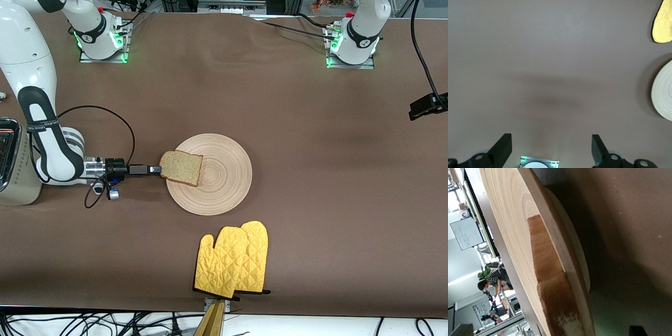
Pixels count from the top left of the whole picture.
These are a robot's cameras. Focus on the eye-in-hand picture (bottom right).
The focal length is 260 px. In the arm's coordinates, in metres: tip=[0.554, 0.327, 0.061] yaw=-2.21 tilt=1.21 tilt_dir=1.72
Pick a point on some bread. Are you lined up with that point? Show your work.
Bread: at (560, 329)
Going straight down, the gripper lands at: (633, 288)
Offset right in the image ≈ 0.008 m (as if seen from straight overhead; perspective puts the point's pixel left of the landing spot)
Offset up in the image ≈ 0.018 m (as if seen from straight overhead; perspective puts the point's pixel below the landing spot)
Image right, in the arm's axes = (cos(yaw), sin(yaw)) = (cos(-2.21), sin(-2.21)) = (-0.597, -0.803)
Image up, in the arm's axes = (-sin(yaw), cos(yaw)) = (0.803, -0.597)
Move = offset right × image right + offset up × image up = 0.008 × (-0.597, -0.803) + 0.018 × (0.803, -0.597) = (0.010, -0.017) m
Target = tip + move = (0.554, 0.327) + (0.010, -0.017) = (0.564, 0.310) m
Length of the move = √(0.010² + (-0.017)²) = 0.01972 m
Lined up (within 0.02 m)? 0.01972 < 0.02, so yes
